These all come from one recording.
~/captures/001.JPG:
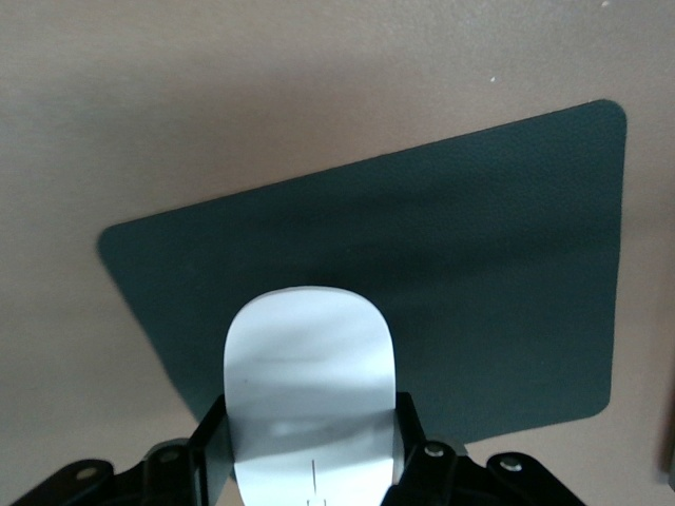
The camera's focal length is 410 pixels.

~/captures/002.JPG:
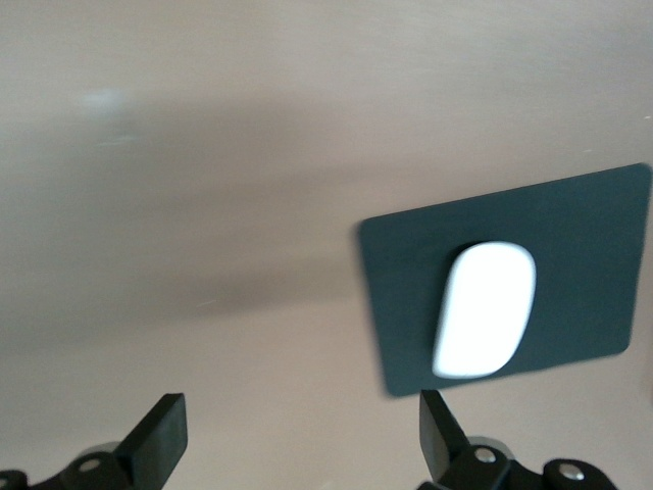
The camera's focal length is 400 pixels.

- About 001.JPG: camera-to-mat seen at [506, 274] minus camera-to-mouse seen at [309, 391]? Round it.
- 3 cm.
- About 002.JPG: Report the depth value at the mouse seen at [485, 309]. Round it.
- 28 cm.
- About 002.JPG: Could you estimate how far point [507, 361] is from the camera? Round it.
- 32 cm.
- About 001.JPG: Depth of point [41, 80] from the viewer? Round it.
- 14 cm.
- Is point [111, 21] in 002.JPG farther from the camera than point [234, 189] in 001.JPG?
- Yes.
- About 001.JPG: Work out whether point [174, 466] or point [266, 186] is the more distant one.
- Point [266, 186].
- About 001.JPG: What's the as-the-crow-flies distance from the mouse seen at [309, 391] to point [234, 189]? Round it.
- 8 cm.
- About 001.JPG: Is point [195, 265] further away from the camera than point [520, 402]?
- No.
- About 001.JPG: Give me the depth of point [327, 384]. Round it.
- 14 cm.
